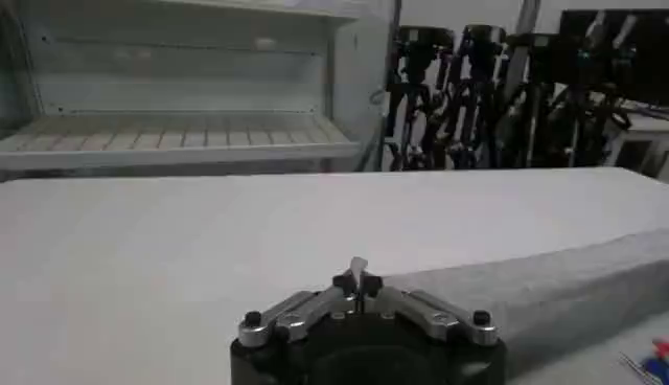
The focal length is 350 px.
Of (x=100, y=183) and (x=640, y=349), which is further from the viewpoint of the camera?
(x=100, y=183)

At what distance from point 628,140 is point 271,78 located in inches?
59.10

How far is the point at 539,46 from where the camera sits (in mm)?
1270

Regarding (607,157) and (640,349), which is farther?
(607,157)

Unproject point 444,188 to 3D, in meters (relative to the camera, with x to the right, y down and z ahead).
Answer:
(0.193, -0.015, 0.610)

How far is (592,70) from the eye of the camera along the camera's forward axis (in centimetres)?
137.2

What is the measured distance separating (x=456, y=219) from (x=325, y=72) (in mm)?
914

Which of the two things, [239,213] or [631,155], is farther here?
[631,155]

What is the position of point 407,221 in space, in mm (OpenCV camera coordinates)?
(103, 35, 499)

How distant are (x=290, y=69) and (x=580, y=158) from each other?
1.239 metres

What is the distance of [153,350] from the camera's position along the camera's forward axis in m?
0.272

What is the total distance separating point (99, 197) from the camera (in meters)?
0.486

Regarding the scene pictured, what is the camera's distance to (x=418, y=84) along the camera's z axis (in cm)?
113.8

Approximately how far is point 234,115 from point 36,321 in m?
1.010

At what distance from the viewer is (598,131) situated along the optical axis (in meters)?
1.358

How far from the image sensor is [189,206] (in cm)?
48.5

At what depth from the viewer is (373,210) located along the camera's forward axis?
52.0 cm
